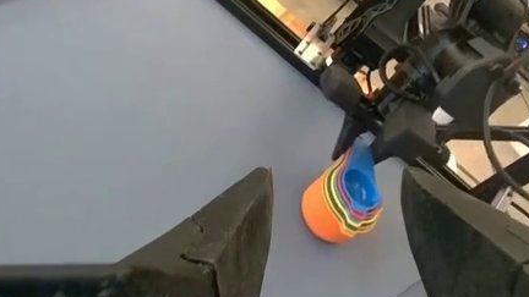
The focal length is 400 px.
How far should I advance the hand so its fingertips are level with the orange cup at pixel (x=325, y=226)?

about 28.8 cm

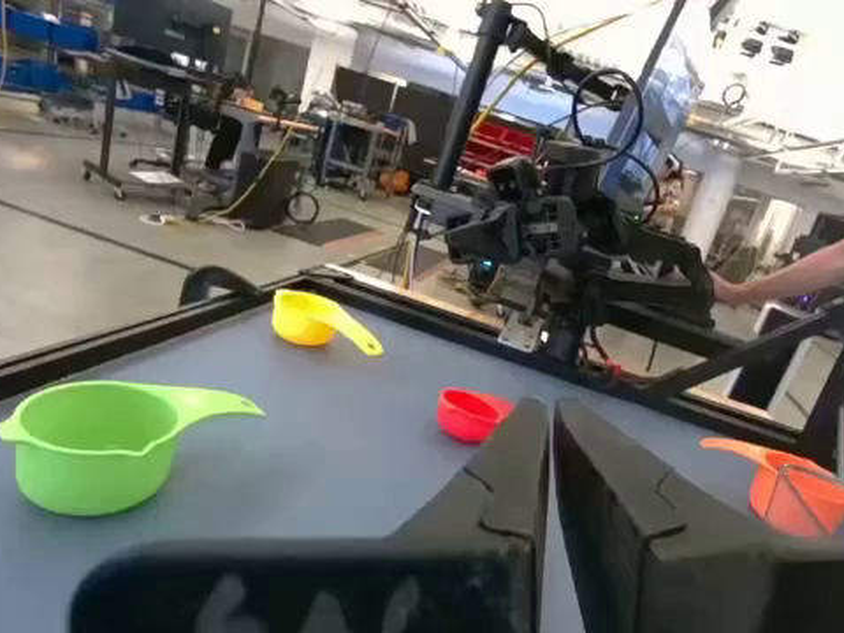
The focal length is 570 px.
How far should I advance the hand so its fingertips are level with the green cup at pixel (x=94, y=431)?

about 20.4 cm

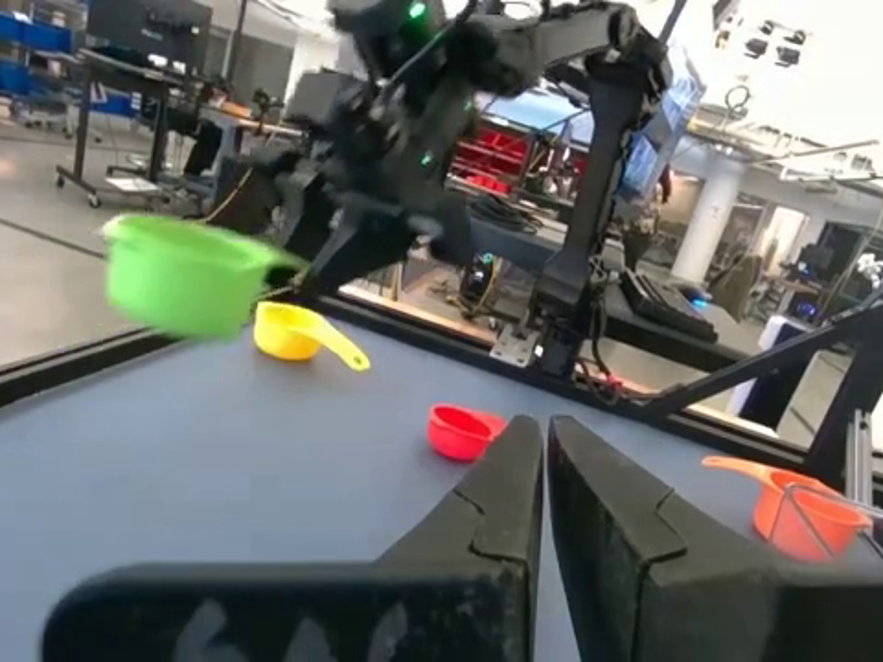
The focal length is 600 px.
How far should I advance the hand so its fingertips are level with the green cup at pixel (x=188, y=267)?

about 18.8 cm

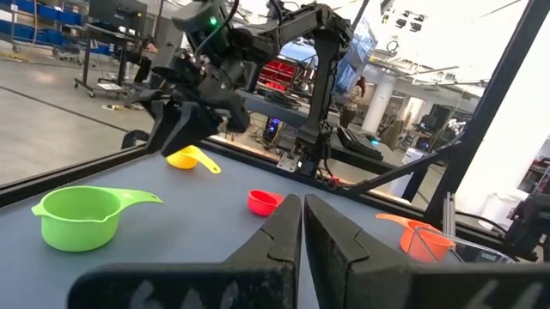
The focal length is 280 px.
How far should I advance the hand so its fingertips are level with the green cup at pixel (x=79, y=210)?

about 20.4 cm

